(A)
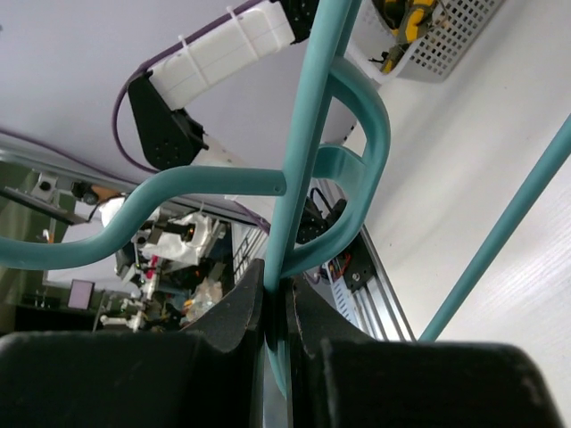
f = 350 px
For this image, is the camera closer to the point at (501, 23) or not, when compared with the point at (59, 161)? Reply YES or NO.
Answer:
YES.
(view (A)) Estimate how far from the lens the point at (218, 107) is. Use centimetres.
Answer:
78.6
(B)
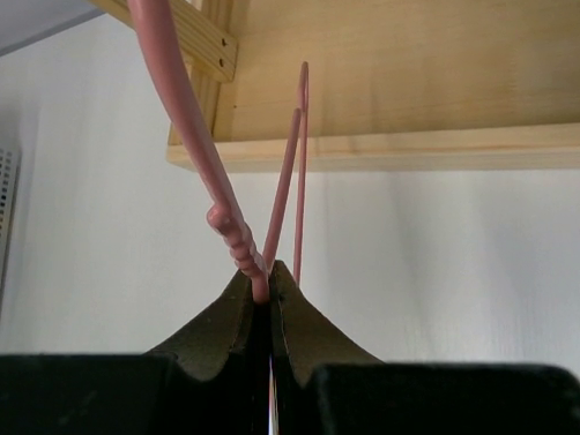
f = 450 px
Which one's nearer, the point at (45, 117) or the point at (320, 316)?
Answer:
point at (320, 316)
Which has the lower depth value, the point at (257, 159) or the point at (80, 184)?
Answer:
point at (257, 159)
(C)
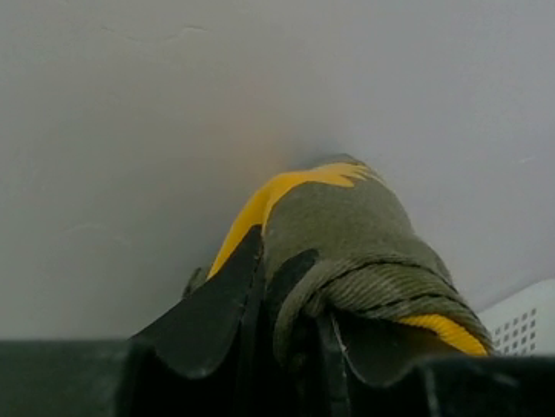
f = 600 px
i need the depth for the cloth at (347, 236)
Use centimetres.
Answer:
12.5
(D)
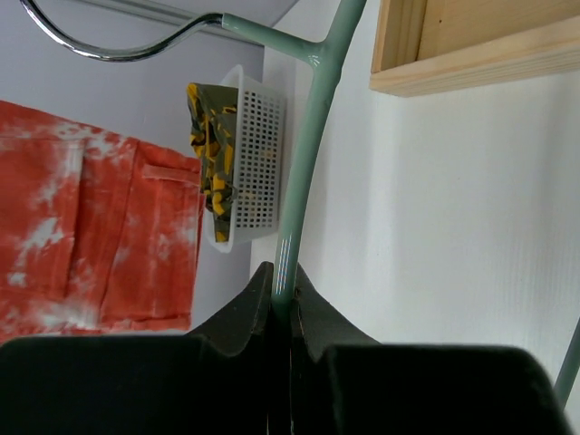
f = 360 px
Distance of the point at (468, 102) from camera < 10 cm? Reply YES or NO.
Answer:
NO.
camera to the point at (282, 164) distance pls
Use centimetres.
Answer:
69.7
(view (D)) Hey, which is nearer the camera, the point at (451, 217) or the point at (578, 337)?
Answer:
point at (578, 337)
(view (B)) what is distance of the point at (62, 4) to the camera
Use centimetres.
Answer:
63.1
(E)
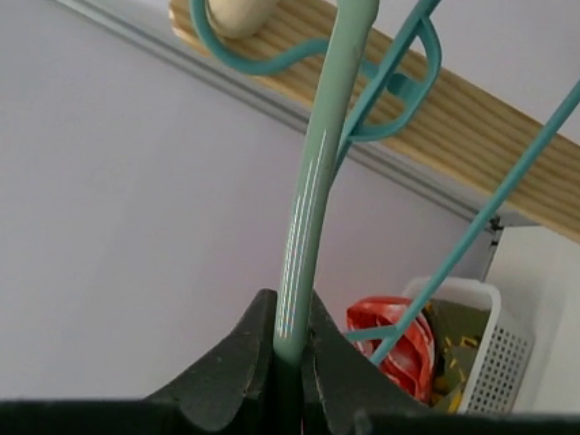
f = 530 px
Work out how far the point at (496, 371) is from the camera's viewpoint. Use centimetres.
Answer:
68.5
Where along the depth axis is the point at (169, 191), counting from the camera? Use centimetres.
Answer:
82.3
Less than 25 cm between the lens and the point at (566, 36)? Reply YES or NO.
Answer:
NO.
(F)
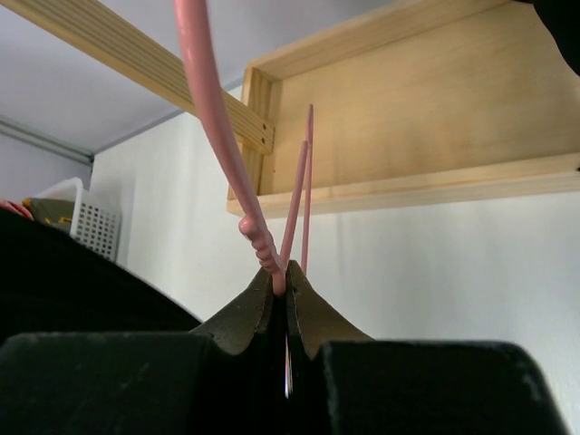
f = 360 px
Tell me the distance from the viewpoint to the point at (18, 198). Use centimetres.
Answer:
76.8
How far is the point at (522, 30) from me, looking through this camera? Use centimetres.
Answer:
36.7
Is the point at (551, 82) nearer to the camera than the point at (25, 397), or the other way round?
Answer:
point at (25, 397)
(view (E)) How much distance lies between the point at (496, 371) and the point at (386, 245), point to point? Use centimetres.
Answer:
30.8
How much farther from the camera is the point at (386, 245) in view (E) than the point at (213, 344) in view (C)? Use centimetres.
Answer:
85.5
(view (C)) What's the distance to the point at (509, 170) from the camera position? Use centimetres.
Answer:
42.3
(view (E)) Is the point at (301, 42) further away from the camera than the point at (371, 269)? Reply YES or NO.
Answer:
NO.
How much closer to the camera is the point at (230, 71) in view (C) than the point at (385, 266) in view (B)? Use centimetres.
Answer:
11.2
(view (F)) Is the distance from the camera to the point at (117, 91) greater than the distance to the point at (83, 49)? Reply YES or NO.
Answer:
YES.
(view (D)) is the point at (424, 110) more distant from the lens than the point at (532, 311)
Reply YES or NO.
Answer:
YES.
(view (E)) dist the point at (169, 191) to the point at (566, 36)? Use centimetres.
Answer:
57.6
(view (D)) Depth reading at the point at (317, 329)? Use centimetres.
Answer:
8.0
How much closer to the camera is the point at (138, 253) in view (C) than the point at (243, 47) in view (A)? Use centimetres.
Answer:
11.6
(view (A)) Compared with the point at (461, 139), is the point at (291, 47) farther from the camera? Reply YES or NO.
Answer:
YES.
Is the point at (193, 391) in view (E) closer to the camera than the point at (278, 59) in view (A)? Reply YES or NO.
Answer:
YES.
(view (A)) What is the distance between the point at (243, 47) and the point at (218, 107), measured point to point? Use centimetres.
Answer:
39.0
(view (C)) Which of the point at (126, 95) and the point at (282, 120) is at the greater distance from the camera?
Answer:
point at (282, 120)
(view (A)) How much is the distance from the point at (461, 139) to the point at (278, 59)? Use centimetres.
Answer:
41.9
